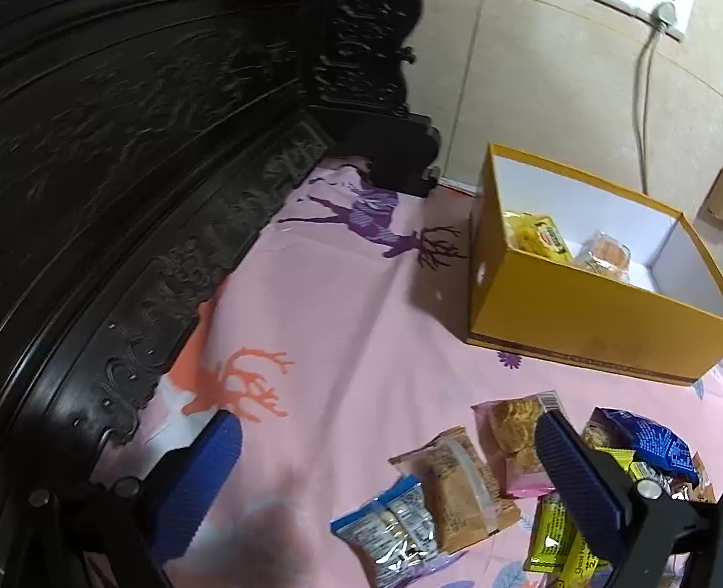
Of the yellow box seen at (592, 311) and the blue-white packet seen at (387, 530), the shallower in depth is the blue-white packet.
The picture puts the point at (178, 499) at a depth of 0.070 meters.
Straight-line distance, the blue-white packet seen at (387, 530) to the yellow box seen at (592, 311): 0.242 meters.
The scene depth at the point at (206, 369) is 0.292 meters.
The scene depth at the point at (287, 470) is 0.242 meters.
